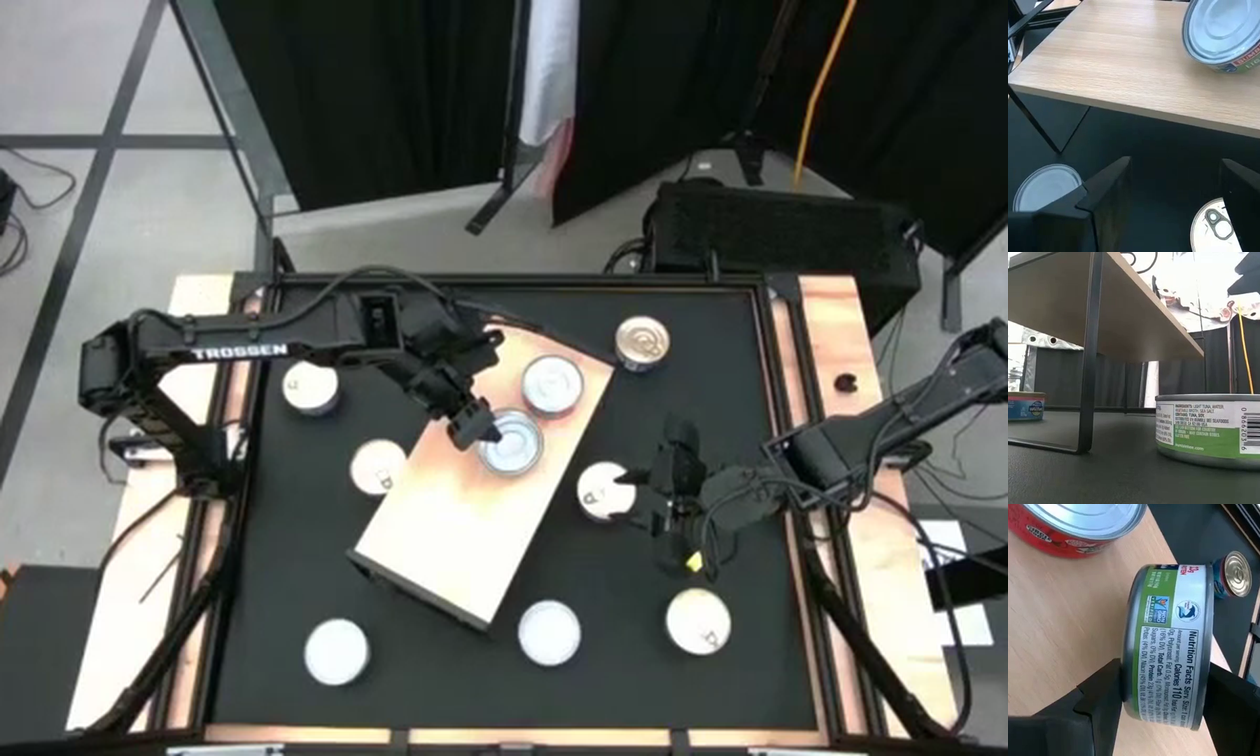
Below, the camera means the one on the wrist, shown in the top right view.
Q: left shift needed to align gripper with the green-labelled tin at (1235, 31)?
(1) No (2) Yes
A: 1
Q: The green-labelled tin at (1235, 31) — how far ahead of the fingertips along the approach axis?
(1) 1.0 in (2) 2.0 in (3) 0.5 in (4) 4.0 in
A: 4
